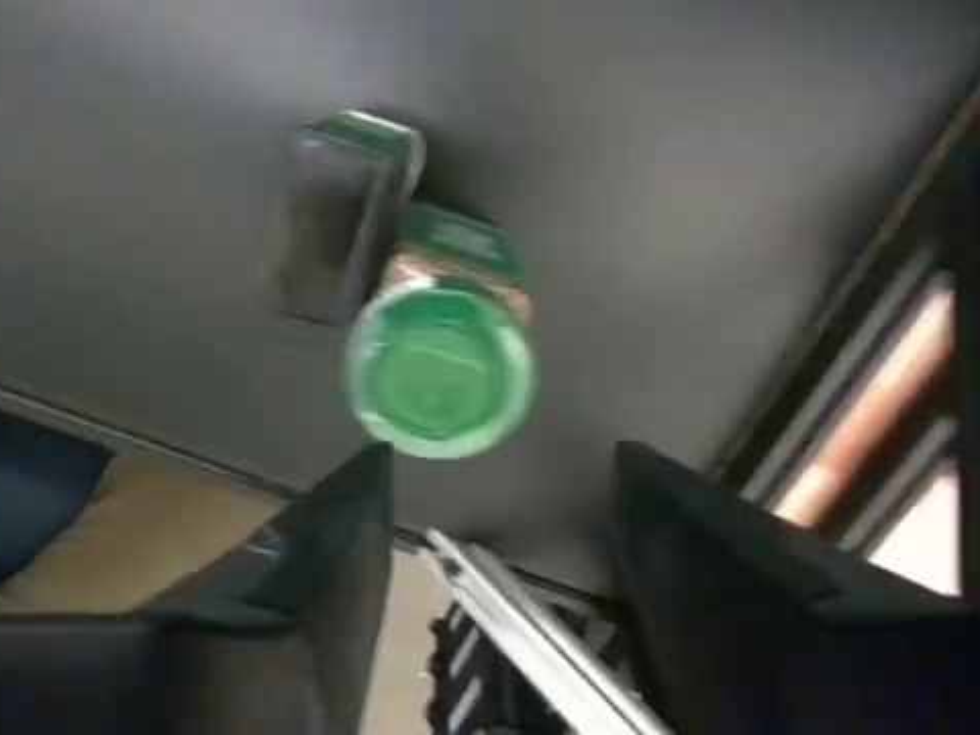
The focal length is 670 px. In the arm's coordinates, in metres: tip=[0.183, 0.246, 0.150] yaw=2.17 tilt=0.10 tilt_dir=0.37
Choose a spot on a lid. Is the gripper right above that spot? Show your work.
Lid: at (439, 358)
Where the gripper would land: (507, 352)
Error right in the image ≈ -0.016 m
Error up in the image ≈ -0.001 m
Image right, in the arm's axes = (cos(yaw), sin(yaw)) = (cos(2.17), sin(2.17)) = (-0.564, 0.826)
Image up, in the arm's axes = (-sin(yaw), cos(yaw)) = (-0.826, -0.564)
Move = error right * image right + error up * image up = -0.016 * (-0.564, 0.826) + (-0.001) * (-0.826, -0.564) = (0.010, -0.013) m
Goal = tip + move = (0.183, 0.246) + (0.010, -0.013) = (0.193, 0.233) m
Distance to move = sqrt(0.010^2 + (-0.013)^2) = 0.016 m
Lined up (within 0.02 m)? 0.016 < 0.02, so yes
